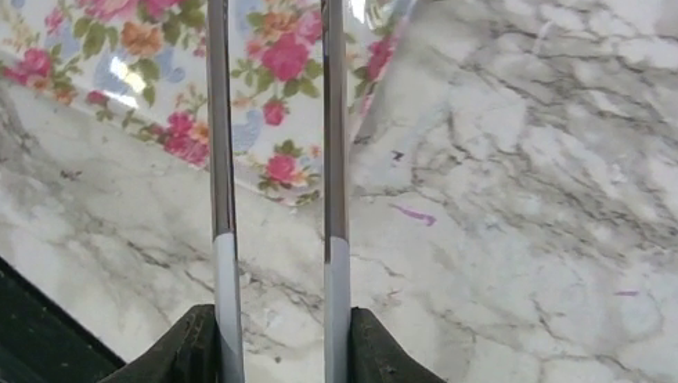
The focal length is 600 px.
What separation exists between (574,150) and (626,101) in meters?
0.03

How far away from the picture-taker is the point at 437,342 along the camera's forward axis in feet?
1.13

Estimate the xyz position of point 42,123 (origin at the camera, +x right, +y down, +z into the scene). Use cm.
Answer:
(-18.3, -4.2, 36.4)

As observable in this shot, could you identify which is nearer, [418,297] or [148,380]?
[148,380]

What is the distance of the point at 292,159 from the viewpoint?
13.49 inches

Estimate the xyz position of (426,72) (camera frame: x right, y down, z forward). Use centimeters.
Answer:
(4.7, -6.3, 33.2)

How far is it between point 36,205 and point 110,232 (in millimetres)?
52

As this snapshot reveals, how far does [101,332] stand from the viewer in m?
0.37

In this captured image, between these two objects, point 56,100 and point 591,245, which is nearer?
point 591,245

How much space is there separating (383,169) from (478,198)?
0.05m

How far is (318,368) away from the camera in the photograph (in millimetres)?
357

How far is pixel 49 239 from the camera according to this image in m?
0.37

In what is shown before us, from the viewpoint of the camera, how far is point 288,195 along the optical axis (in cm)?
33.3

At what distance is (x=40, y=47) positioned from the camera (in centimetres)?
35.5

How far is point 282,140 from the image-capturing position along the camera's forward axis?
1.122 feet

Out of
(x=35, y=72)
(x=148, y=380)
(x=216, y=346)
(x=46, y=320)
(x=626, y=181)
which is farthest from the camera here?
(x=46, y=320)

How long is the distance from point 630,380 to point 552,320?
2.16 inches

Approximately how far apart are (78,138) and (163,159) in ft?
0.18

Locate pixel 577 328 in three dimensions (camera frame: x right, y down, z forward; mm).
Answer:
(132, 76, 334)

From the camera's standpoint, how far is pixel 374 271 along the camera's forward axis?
346 mm

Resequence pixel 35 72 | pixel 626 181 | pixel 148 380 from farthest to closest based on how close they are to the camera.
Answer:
pixel 35 72
pixel 626 181
pixel 148 380

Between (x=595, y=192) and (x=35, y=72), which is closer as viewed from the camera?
(x=595, y=192)

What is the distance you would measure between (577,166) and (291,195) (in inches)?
6.05
